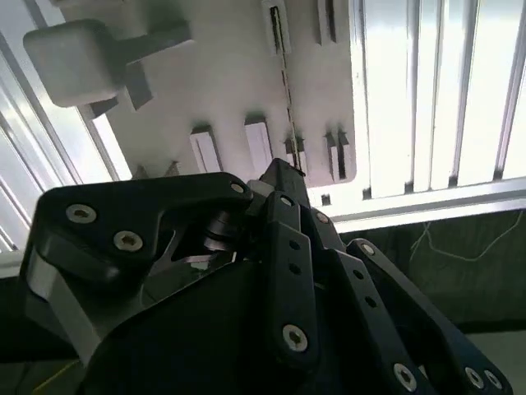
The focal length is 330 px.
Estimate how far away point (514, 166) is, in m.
0.294
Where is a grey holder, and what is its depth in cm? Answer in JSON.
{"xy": [80, 63], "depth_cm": 12.4}
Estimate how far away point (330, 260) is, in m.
0.102
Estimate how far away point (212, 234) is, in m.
0.112
